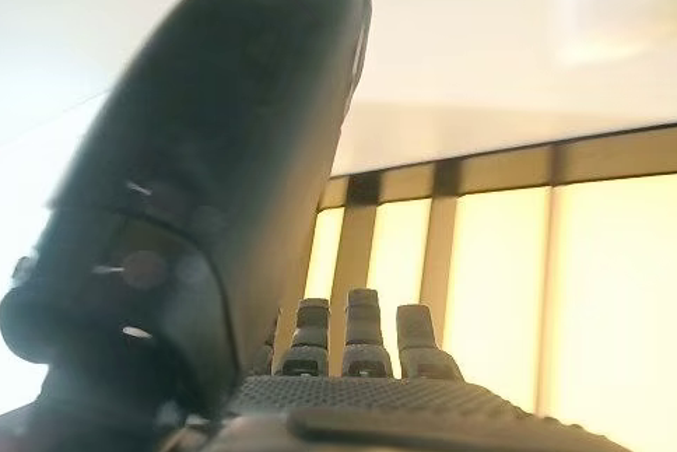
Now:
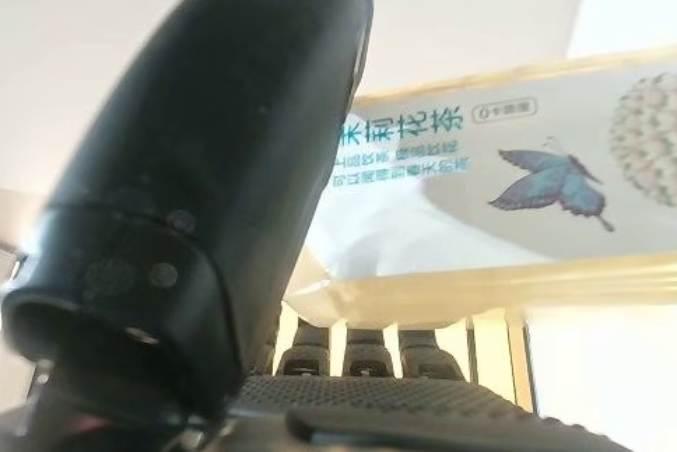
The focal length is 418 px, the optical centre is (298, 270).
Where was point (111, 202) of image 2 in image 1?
on the gripper
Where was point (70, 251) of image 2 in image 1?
on the gripper
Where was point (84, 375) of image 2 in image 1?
on the gripper
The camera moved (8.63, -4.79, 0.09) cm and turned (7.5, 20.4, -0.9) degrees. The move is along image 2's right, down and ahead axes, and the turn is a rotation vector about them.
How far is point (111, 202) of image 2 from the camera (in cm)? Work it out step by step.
Match in image 1: it moves with the camera, so can't triangulate
Depth ≈ 5.1 cm
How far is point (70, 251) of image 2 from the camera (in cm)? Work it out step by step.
Match in image 1: it moves with the camera, so can't triangulate
Depth ≈ 5.1 cm
